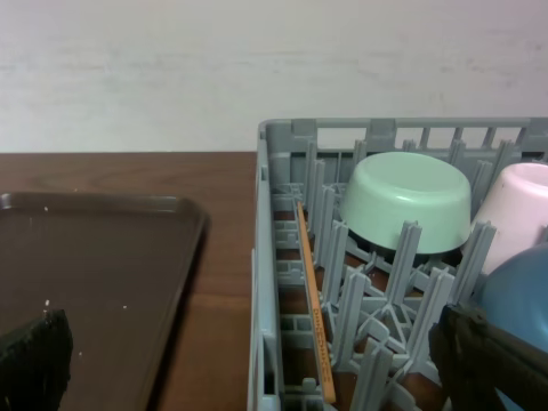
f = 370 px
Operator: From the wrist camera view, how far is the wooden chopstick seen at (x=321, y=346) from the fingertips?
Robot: 18.7 cm
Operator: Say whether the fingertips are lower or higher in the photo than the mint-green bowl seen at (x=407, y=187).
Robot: lower
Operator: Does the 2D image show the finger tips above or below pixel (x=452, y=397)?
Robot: above
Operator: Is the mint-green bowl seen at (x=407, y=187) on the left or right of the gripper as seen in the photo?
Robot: right
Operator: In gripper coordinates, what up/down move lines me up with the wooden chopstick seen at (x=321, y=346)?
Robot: down 12.9 cm
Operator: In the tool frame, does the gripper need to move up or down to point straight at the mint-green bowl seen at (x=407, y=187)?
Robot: down
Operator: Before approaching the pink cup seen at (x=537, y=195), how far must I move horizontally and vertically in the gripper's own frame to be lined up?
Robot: right 21.6 cm, down 3.7 cm
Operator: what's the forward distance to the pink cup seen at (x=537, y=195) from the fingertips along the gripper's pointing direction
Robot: 18.1 cm
